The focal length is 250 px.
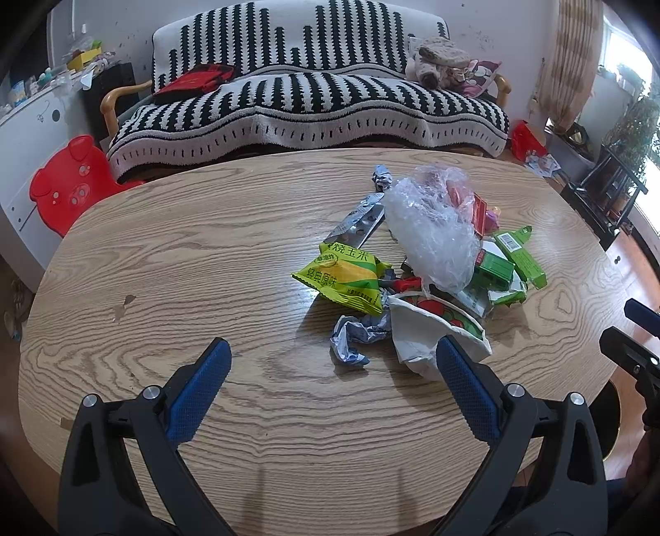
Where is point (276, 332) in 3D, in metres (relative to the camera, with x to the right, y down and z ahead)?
(-0.050, 0.060, 0.225)

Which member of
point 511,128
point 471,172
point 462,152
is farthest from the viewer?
point 511,128

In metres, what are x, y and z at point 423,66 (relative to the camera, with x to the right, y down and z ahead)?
(0.374, -0.818, 0.734)

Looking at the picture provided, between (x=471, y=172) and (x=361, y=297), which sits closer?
(x=361, y=297)

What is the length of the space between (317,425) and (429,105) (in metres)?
0.97

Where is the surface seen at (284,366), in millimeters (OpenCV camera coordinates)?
(-40, 86, 206)

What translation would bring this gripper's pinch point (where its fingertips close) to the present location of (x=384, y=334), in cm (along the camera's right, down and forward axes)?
(4.5, 2.1, 7.4)

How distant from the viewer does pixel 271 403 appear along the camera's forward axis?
0.605 ft

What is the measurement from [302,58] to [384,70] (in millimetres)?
407

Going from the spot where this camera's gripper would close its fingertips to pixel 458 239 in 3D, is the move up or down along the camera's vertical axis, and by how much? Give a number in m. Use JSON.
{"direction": "up", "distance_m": 0.058}

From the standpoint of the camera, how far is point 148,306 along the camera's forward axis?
0.763 ft

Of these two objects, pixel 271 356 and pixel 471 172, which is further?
pixel 471 172

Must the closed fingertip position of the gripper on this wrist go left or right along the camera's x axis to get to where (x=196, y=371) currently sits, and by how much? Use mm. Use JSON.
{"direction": "left", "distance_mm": 49}

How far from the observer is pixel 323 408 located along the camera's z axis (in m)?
0.18

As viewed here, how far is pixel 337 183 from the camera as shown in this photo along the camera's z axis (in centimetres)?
37.2

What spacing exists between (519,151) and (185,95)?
2.37 m

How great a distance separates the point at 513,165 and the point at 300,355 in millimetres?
665

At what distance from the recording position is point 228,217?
32.2 cm

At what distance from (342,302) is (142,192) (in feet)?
1.45

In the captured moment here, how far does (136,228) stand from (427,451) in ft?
1.53

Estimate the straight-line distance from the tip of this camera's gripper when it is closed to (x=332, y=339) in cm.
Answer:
7.6

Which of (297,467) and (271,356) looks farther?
(271,356)

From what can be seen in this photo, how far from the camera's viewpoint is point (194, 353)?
8.12 inches

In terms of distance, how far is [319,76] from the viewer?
0.78 meters

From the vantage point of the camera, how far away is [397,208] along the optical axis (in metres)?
0.19

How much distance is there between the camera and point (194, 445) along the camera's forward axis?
15.2cm

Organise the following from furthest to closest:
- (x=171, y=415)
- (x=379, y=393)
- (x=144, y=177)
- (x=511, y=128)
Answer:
1. (x=511, y=128)
2. (x=144, y=177)
3. (x=379, y=393)
4. (x=171, y=415)
